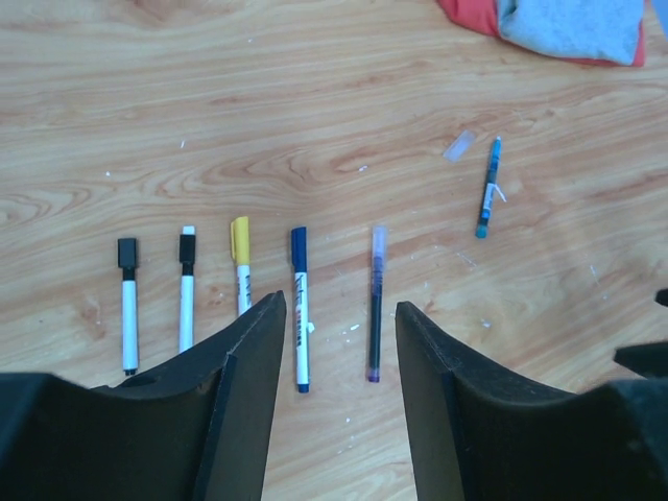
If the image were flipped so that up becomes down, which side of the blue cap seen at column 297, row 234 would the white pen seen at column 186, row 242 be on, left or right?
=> left
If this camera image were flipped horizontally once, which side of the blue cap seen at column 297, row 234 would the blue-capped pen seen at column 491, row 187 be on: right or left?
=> left
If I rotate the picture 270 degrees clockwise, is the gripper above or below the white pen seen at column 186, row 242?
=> above
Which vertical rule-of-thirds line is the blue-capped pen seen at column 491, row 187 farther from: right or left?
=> left
